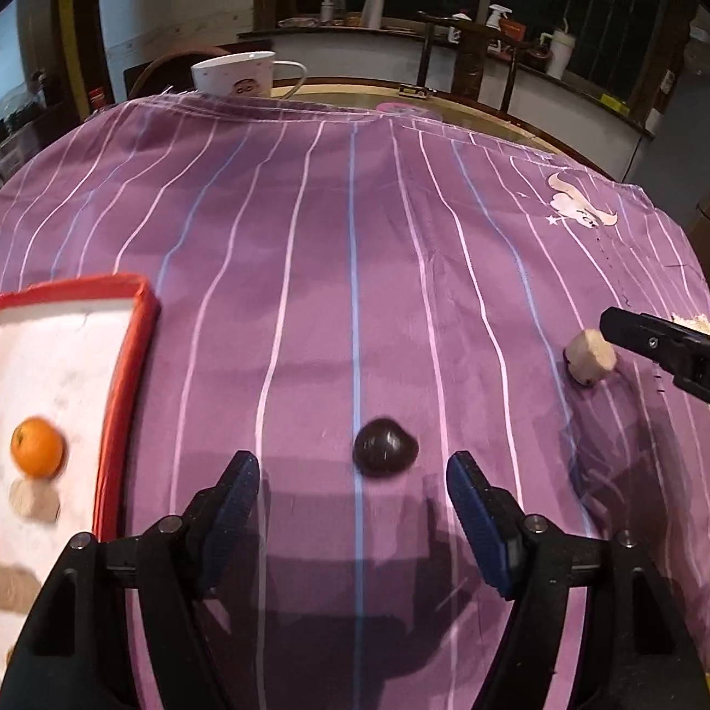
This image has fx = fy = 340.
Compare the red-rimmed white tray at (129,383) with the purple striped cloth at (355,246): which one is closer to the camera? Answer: red-rimmed white tray
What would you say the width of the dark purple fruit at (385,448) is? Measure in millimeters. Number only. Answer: 27
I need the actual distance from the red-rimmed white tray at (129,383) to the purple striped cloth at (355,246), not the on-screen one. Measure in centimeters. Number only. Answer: 16.2
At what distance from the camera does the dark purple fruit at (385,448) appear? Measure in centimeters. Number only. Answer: 13.6
